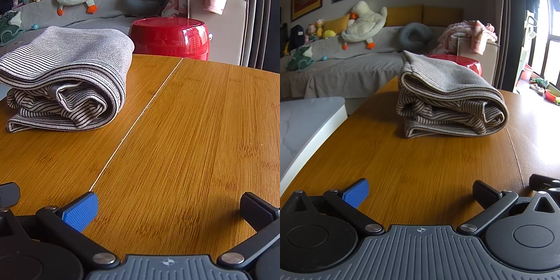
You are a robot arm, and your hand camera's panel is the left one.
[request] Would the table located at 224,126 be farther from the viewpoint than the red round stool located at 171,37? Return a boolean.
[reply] False
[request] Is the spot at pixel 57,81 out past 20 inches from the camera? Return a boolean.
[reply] False
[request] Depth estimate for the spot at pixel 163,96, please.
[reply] 27.9 centimeters
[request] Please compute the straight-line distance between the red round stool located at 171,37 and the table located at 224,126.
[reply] 42.4 centimeters
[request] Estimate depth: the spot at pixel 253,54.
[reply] 92.0 centimeters
